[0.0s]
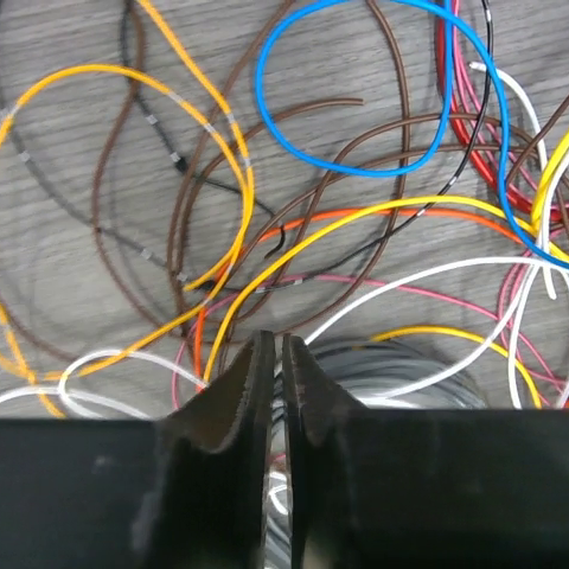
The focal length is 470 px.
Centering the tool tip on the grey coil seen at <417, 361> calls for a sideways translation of 5.0cm to the right.
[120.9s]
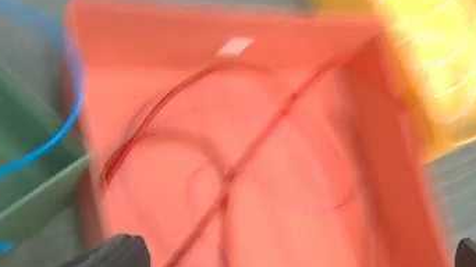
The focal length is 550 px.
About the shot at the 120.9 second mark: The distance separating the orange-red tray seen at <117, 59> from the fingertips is 19.6cm.
